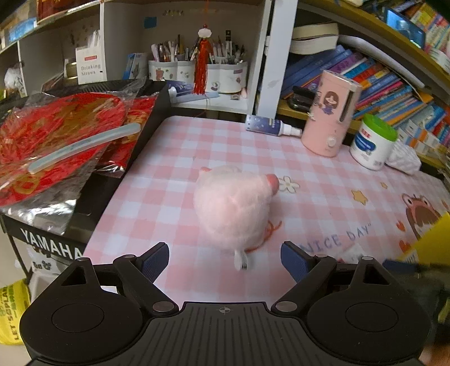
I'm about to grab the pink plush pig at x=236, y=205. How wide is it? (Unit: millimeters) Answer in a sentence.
Edge to edge, the pink plush pig at x=236, y=205 spans 74 millimeters.

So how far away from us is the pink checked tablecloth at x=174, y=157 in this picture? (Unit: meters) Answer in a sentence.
The range from the camera to the pink checked tablecloth at x=174, y=157 is 0.341 meters.

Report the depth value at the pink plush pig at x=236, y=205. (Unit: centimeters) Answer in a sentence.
The distance between the lens and the pink plush pig at x=236, y=205 is 18.4 centimeters.

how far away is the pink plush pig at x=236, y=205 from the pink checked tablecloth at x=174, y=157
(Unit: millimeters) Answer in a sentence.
A straight line from the pink checked tablecloth at x=174, y=157 to the pink plush pig at x=236, y=205 would be 197 millimeters long.

